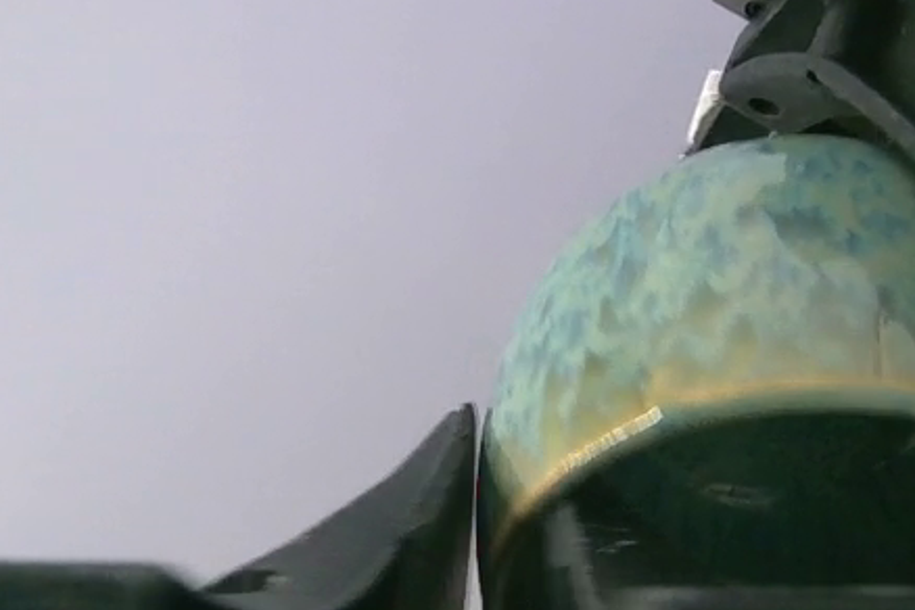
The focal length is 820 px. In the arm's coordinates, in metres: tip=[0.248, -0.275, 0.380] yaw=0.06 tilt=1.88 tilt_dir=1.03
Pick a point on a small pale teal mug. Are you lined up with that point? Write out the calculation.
Small pale teal mug: at (786, 358)
Where the gripper would land if lowered vertically: (758, 569)
Error right in the picture ≈ 0.041 m
Error up in the picture ≈ -0.053 m (as if seen from straight overhead; perspective puts the point's pixel above the landing spot)
Picture right, in the arm's axes = (cos(yaw), sin(yaw)) = (cos(0.06), sin(0.06)) = (0.998, 0.060)
Picture up, in the arm's axes = (-sin(yaw), cos(yaw)) = (-0.060, 0.998)
Move = error right * picture right + error up * picture up = 0.041 * (0.998, 0.060) + (-0.053) * (-0.060, 0.998) = (0.044, -0.050) m
Goal = tip + move = (0.248, -0.275) + (0.044, -0.050) = (0.292, -0.325) m
Distance to move = sqrt(0.044^2 + (-0.050)^2) = 0.067 m
Lined up (within 0.02 m)? 0.067 >= 0.02, so no
